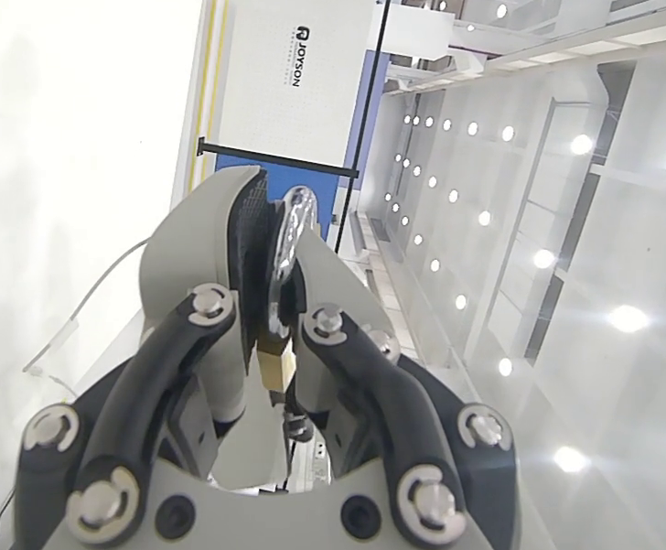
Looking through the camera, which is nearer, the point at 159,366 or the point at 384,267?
the point at 159,366

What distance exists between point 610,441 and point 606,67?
3398 millimetres

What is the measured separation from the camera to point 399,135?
6467mm

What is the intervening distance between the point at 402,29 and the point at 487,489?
16.791 ft

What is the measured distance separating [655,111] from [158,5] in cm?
457.3

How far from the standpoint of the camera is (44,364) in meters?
0.402

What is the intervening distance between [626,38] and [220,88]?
3.363 m

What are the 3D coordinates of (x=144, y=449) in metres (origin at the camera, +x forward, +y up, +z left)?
(0.069, -0.028, 0.030)

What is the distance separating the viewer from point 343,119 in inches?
115.12

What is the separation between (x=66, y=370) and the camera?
457 millimetres

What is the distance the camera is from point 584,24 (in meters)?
3.949

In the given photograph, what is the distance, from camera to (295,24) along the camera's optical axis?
2.669 m

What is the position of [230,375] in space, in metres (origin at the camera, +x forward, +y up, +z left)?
(0.099, -0.022, 0.023)

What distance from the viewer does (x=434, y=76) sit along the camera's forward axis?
5557 mm

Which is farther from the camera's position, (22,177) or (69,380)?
(69,380)

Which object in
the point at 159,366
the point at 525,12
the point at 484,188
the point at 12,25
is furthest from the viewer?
the point at 484,188

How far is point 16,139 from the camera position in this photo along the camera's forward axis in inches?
10.34

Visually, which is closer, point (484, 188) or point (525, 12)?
point (525, 12)

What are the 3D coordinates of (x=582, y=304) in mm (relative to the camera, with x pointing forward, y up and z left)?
(4434, -264, -2338)

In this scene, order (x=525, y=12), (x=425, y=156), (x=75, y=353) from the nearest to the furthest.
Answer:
1. (x=75, y=353)
2. (x=525, y=12)
3. (x=425, y=156)

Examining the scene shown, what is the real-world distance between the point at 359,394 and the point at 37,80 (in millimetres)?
317

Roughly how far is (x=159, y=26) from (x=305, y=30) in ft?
8.556

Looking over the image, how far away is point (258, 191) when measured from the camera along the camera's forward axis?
4.64 inches
